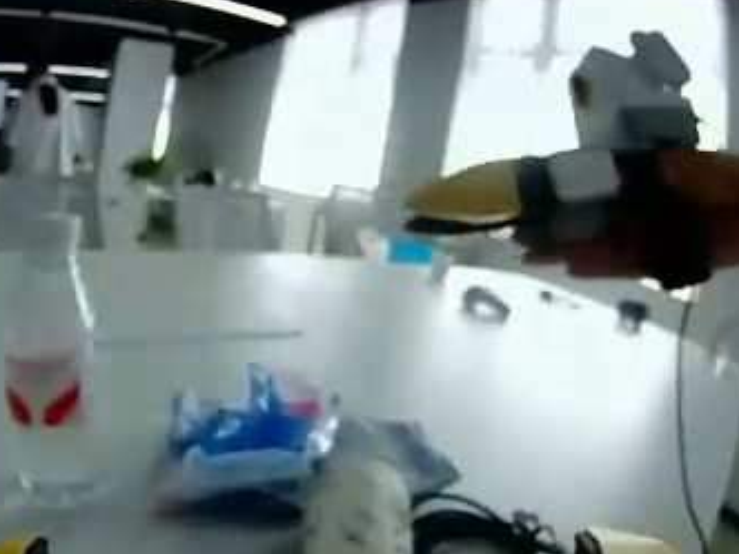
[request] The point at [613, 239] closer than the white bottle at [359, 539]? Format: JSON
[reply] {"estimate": false}
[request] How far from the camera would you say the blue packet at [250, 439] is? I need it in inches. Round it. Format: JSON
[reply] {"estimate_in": 10}
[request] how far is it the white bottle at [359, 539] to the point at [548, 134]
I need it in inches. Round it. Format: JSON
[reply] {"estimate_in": 111}
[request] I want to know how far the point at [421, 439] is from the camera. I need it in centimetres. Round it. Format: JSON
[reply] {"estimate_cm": 38}
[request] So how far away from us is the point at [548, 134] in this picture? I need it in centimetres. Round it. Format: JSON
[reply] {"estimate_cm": 260}
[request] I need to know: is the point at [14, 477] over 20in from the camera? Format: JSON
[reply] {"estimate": false}
